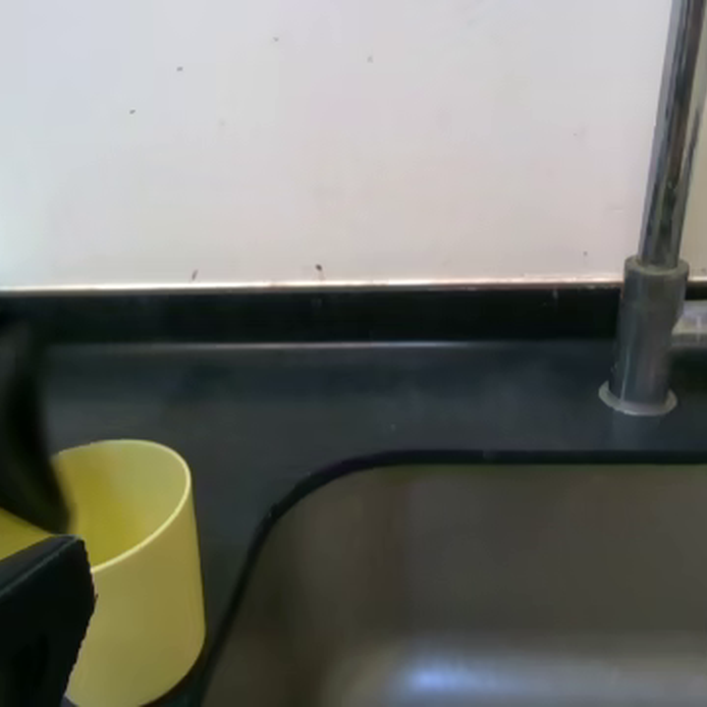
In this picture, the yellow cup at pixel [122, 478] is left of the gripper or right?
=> left
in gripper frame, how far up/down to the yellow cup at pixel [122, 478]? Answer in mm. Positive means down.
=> +95
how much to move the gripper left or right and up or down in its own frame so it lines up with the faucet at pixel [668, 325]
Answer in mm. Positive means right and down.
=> [+154, +87]
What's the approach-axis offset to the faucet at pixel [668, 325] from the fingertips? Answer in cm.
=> 28.1
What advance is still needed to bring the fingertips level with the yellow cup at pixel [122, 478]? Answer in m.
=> 0.141
